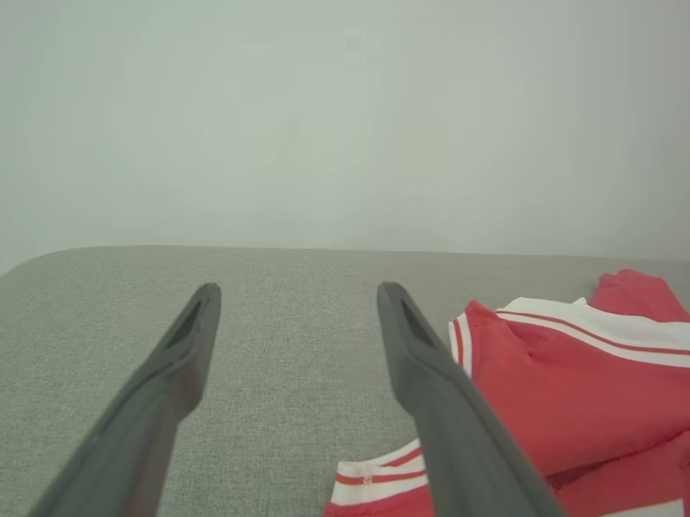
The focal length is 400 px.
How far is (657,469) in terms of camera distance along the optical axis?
20.2 centimetres

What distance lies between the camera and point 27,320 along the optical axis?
304 mm

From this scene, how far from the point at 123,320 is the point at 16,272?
21.6 cm

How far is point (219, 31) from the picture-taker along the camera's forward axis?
534 millimetres

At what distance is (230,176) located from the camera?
0.607 m

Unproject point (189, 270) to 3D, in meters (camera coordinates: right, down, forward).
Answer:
(-0.168, 0.013, 0.404)

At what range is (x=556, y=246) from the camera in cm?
72.3

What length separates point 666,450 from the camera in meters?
0.209

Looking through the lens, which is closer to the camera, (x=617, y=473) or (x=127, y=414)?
(x=127, y=414)

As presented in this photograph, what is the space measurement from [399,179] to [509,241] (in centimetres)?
23.0

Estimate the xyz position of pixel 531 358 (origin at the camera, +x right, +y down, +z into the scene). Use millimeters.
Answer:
(119, 65, 260)

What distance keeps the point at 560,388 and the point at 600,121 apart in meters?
0.566

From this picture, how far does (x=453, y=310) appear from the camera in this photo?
1.192 feet

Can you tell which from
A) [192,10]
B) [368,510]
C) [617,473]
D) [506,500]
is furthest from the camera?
[192,10]

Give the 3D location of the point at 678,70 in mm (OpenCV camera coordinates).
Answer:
(500, -283, 640)

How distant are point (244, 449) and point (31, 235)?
62.5 cm

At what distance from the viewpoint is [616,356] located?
0.280 metres

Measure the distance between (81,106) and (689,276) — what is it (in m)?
0.854

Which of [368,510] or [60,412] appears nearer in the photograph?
[368,510]

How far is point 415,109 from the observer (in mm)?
609

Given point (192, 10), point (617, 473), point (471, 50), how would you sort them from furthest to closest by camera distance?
point (471, 50) → point (192, 10) → point (617, 473)

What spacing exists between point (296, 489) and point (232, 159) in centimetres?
51.1
